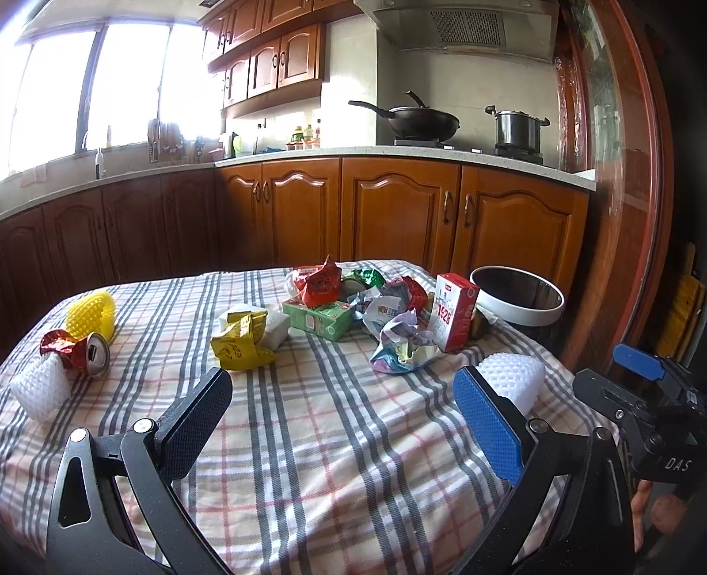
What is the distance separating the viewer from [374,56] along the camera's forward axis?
0.96m

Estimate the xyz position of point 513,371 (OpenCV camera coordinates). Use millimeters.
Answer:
(147, 69, 191)

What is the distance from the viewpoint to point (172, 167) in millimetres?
1152

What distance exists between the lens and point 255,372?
0.877 feet

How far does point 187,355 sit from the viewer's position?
27.8cm

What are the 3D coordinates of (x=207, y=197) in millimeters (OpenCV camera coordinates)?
(-772, -541, 1397)

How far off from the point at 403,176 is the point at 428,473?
879 millimetres

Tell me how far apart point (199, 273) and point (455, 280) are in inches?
61.07

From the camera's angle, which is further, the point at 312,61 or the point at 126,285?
the point at 312,61

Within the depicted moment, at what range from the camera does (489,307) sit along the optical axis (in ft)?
1.30

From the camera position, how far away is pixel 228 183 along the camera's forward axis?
1346 millimetres

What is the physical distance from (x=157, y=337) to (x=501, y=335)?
1.504 ft

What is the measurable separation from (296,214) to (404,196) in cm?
50.0

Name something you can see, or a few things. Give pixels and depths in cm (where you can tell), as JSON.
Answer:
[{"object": "yellow foam net", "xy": [91, 312]}, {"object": "wok", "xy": [420, 120], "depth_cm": 88.5}, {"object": "crushed red can", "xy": [82, 352]}, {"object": "steel pot", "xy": [517, 128], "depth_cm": 72.7}]

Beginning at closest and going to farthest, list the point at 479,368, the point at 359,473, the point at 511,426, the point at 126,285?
the point at 511,426 < the point at 359,473 < the point at 479,368 < the point at 126,285

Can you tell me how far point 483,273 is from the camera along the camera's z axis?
0.51 m

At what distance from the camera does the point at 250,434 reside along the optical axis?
0.19m

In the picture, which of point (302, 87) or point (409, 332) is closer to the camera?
point (409, 332)
